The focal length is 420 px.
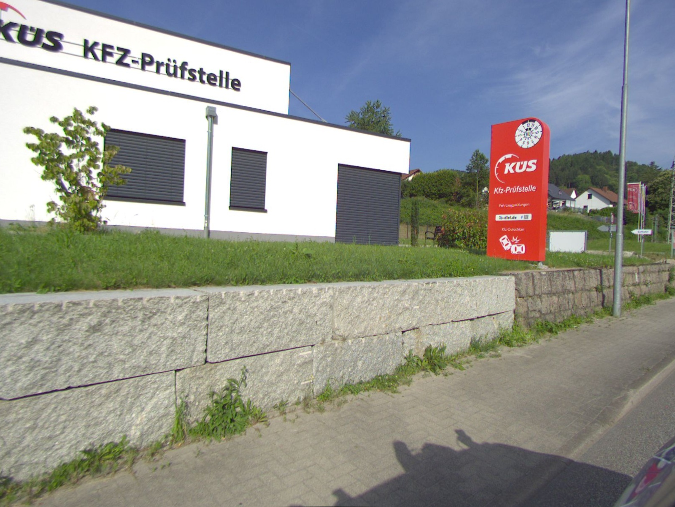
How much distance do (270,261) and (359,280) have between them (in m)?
1.03

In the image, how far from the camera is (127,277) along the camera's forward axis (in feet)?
10.5

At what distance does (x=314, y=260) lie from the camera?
4921 mm

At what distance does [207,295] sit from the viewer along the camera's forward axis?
3089 millimetres

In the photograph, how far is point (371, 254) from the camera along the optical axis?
6.18 m

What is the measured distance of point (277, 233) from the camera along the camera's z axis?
10.9 m

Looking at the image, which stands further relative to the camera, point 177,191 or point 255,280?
point 177,191

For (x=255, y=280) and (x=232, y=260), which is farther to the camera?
(x=232, y=260)

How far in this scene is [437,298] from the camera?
5106mm

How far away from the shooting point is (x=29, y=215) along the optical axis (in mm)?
8304

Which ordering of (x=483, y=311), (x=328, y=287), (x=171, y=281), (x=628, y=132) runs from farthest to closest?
(x=628, y=132)
(x=483, y=311)
(x=328, y=287)
(x=171, y=281)

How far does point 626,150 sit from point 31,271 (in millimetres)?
10196

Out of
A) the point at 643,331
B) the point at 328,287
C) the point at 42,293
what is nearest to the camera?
the point at 42,293

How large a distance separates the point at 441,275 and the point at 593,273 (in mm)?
4715

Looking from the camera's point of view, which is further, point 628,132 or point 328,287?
point 628,132

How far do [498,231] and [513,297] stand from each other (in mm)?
3571

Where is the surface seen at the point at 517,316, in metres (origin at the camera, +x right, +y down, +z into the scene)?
(2.82, 0.94, 6.63)

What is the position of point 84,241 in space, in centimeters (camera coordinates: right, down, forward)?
(-270, -12, 441)

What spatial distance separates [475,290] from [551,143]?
5.08m

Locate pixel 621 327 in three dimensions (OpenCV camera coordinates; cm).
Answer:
(497, 124, 743)

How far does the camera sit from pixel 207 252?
4.49m

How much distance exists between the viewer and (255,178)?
34.9 feet

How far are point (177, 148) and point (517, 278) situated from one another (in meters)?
7.76
